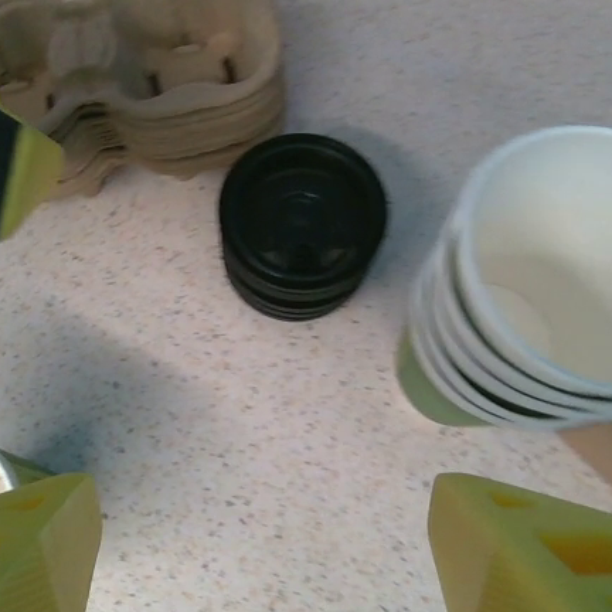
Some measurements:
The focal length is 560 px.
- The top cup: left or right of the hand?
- right
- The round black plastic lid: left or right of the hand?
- right
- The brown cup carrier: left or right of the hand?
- left
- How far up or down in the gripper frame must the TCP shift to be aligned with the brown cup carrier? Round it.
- up 2 inches
